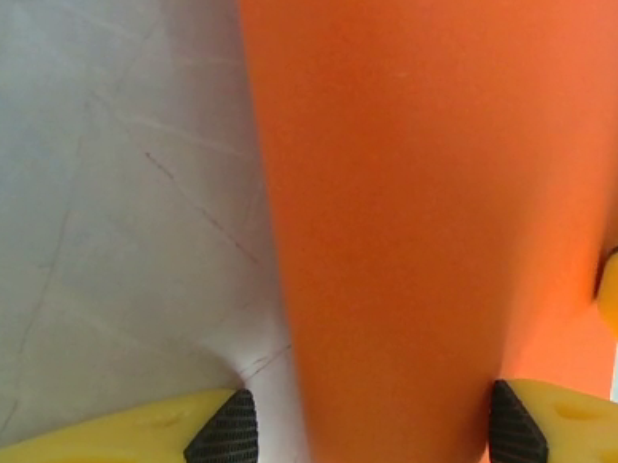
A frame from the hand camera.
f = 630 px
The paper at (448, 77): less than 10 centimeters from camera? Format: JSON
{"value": true}
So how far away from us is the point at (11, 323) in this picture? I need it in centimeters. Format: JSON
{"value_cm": 7.2}
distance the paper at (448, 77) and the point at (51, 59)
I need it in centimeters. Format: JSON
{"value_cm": 4.6}
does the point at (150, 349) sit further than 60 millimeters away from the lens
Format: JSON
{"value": true}
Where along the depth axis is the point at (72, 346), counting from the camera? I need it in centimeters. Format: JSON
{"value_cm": 7.7}
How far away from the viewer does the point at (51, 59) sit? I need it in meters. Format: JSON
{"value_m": 0.063}
